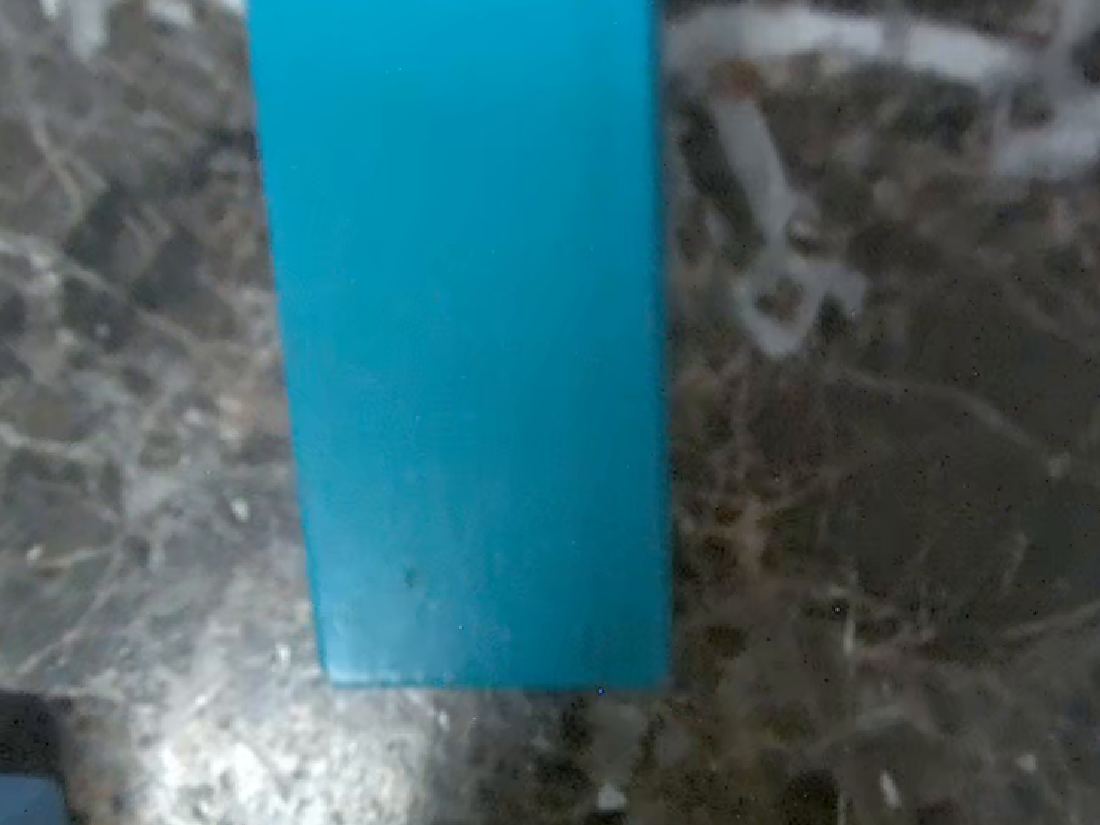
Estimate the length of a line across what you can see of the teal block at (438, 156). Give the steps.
Actual size ≈ 2.9 cm
Opposite edges: (261, 159), (661, 154)
Size in the image = √((661 − 261)² + (159 − 154)²) = 400 px
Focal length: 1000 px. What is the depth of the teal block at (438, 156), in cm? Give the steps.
Depth = focal length × actual size / size in the image = 1000 × 2.9 / 400 = 7.2 cm
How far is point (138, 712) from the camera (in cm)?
10.1
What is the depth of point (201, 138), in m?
0.087
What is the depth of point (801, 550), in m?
0.093
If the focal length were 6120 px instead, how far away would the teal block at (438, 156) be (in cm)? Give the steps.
Depth = focal length × actual size / size in the image = 6120 × 2.9 / 400 = 44.4 cm
